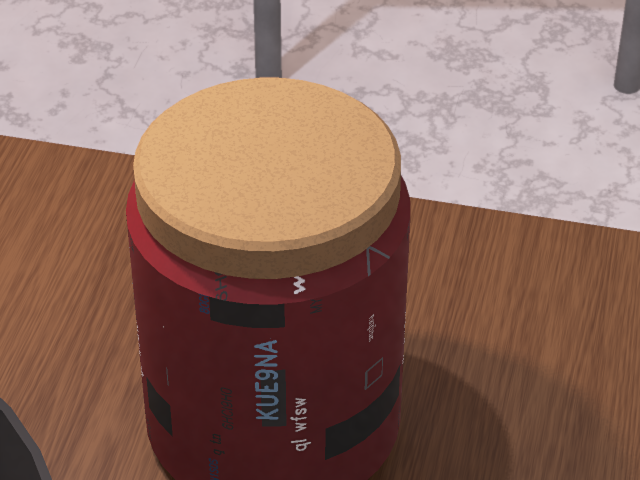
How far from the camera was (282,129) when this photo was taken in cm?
54.6

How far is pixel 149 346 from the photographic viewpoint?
561 mm

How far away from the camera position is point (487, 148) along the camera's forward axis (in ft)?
5.901

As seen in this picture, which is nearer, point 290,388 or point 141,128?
point 290,388

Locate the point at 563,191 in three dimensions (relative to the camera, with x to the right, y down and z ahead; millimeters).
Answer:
(241, -48, 1750)

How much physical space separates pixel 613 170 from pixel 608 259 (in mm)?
1110

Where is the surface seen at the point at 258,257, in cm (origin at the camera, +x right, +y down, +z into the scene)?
(-1.8, 0.5, 51.0)

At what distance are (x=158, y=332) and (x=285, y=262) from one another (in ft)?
0.193

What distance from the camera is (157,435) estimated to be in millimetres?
590

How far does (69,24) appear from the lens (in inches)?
76.96

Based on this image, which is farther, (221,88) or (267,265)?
(221,88)

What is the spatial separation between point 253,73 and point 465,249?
122.4cm

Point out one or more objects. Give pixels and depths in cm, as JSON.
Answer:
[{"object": "jar", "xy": [270, 283], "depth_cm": 51.8}]

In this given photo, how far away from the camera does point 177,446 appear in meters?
0.579

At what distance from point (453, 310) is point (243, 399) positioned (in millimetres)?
138

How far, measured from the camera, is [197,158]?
536 millimetres

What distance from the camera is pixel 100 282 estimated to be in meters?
0.672

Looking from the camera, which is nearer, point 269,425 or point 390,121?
point 269,425
